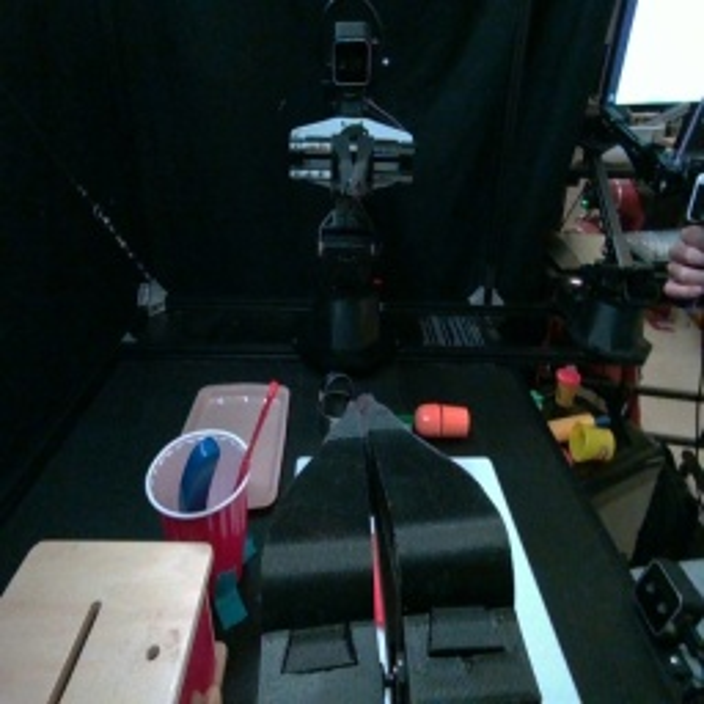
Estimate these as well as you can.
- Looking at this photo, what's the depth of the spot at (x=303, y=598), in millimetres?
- roughly 70 mm
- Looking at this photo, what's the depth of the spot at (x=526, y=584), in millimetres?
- roughly 71 mm
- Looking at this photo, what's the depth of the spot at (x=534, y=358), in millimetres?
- roughly 732 mm
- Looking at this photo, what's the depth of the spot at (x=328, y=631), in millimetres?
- roughly 70 mm
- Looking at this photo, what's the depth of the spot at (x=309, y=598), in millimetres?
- roughly 70 mm
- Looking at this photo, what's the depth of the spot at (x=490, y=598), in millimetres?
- roughly 71 mm
